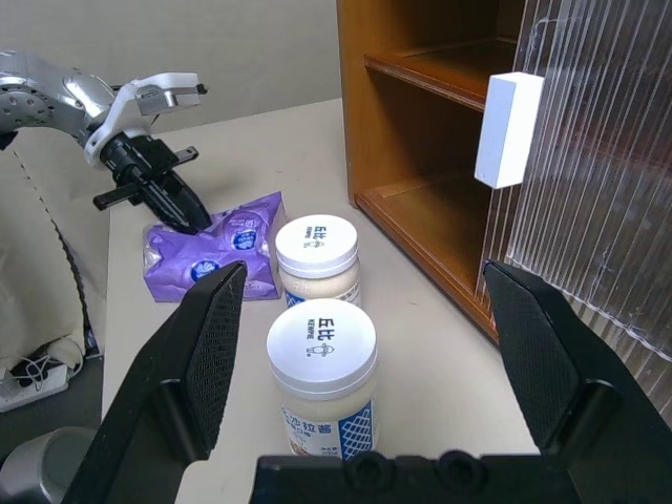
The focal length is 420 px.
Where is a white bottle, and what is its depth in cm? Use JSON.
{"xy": [320, 343], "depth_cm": 19.8}
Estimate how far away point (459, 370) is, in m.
0.286
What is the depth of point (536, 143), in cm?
21.8
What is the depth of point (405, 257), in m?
0.386
